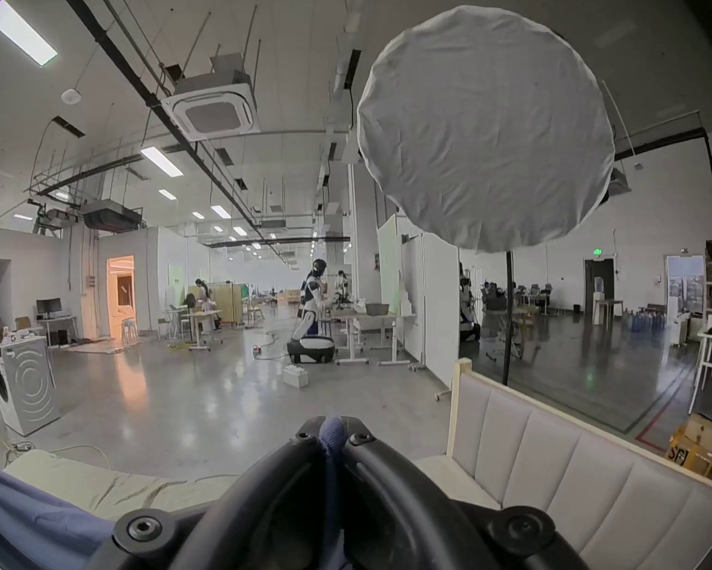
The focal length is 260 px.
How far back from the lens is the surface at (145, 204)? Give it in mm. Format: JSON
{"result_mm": 5657}
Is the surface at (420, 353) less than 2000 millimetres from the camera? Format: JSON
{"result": false}
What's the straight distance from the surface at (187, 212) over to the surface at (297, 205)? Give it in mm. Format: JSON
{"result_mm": 3353}
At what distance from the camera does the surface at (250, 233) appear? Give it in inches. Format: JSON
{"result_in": 280.8}
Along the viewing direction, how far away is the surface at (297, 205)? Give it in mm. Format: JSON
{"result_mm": 7659}
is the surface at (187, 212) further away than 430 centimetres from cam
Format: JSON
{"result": true}
